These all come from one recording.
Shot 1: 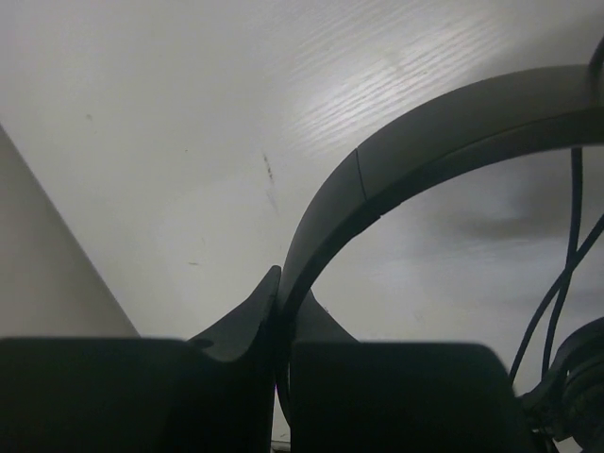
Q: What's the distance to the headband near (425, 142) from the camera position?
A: 7 centimeters
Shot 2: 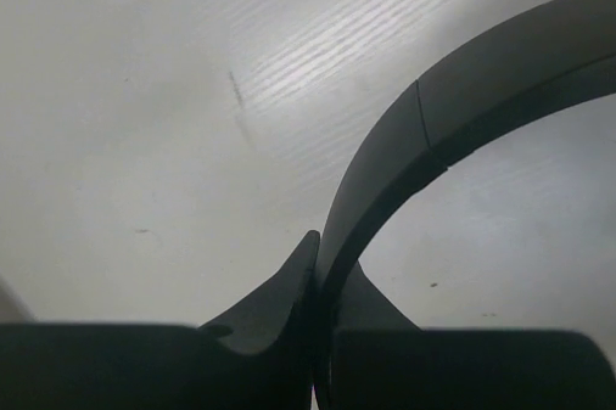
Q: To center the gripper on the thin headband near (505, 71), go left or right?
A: right
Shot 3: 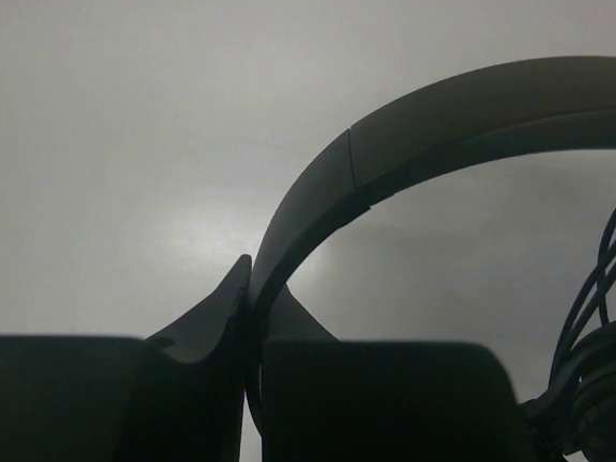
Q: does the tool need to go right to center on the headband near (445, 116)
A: yep
